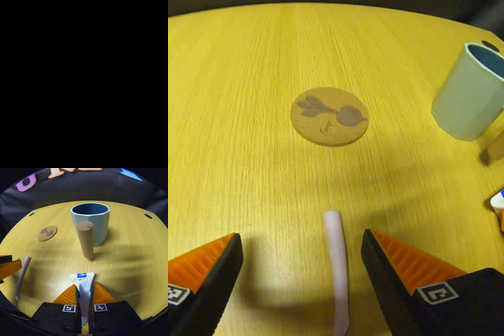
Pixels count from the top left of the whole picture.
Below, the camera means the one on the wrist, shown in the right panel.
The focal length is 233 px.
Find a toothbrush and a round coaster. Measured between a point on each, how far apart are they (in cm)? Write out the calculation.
Toothbrush: pixel (338, 282), depth ≈ 13.7 cm
Round coaster: pixel (330, 115), depth ≈ 23.1 cm
Difference in the image plane ≈ 14.3 cm
Depth difference = 23.1 - 13.7 = 9.4 cm
Total distance = √(difference in the image plane² + depth difference²) = √(14.3² + 9.4²) = 17.1 cm
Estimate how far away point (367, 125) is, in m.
0.23
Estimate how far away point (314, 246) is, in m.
0.16
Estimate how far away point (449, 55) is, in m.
0.34
